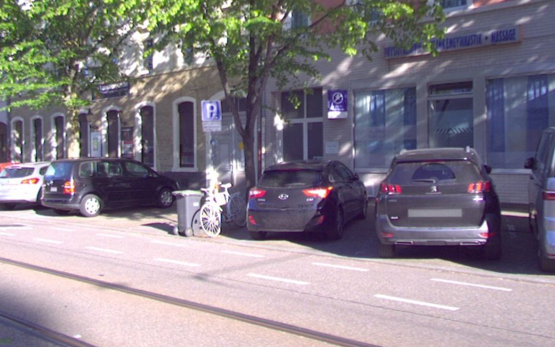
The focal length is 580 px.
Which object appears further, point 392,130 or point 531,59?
point 392,130

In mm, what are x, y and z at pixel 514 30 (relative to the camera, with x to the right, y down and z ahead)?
(5699, -3357, 13922)

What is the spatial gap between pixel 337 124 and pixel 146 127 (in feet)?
32.1

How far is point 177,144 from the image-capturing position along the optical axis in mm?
22660

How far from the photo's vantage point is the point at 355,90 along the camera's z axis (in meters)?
17.2

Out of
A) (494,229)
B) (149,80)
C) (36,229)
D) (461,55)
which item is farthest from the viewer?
(149,80)

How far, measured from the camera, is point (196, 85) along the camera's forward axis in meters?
21.7

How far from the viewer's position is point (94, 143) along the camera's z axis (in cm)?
2633

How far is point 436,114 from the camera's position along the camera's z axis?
15546mm

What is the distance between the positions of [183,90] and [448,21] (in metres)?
10.8

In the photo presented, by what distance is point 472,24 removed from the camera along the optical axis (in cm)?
1471

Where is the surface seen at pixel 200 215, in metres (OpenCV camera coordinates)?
(-1.54, 0.80, 11.62)

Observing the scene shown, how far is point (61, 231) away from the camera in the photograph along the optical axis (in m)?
13.1

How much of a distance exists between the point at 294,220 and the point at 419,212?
9.06 feet

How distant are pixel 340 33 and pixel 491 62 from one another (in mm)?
3820

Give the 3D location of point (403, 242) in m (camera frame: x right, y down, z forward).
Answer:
(1.91, 1.01, 8.93)

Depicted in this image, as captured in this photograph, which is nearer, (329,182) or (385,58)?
(329,182)

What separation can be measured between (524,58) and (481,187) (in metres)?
7.18

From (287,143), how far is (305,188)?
31.6 feet

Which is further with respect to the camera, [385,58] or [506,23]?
[385,58]

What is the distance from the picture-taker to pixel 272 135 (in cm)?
1936

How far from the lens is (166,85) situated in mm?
22881

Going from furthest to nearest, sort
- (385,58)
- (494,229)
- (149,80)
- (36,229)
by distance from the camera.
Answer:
1. (149,80)
2. (385,58)
3. (36,229)
4. (494,229)
